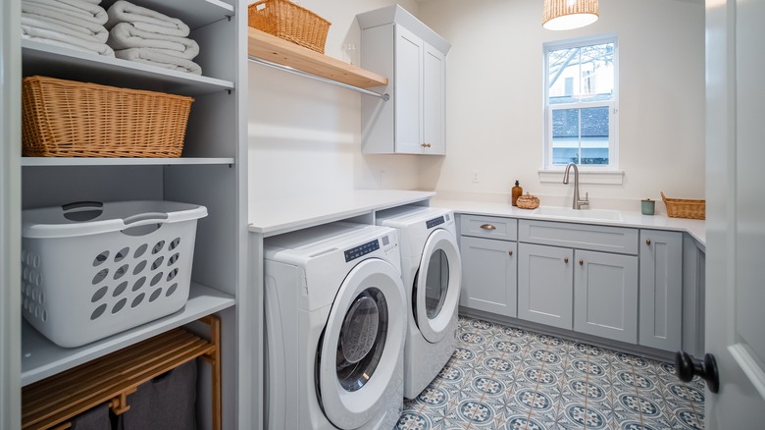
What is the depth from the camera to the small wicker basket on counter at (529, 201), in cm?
313.9
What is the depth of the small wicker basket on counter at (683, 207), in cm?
266.2
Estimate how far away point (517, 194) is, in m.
3.297
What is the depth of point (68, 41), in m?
0.991
